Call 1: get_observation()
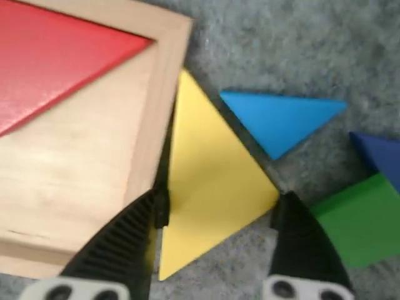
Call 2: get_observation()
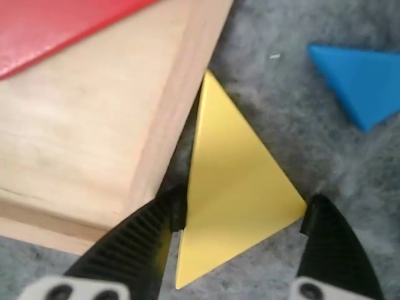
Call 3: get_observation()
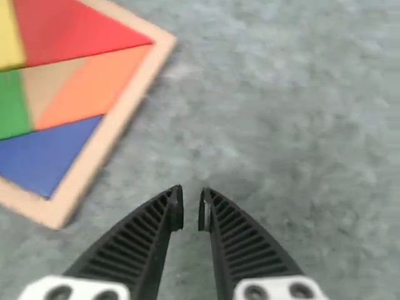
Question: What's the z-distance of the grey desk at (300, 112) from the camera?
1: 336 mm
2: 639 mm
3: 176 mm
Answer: 3

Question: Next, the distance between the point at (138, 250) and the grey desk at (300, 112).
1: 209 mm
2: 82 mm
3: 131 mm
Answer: 3

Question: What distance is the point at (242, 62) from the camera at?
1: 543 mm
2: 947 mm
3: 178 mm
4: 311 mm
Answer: 3

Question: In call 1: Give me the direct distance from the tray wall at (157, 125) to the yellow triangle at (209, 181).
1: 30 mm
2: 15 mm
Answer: 1

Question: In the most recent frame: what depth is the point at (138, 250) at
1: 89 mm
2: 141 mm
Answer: 1

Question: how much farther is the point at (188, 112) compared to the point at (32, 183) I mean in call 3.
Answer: 28 mm.

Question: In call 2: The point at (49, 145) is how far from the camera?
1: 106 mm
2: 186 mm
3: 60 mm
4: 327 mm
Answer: 1

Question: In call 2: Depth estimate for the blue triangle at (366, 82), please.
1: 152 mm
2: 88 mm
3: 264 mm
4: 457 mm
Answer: 2

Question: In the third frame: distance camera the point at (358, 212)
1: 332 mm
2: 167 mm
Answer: 2

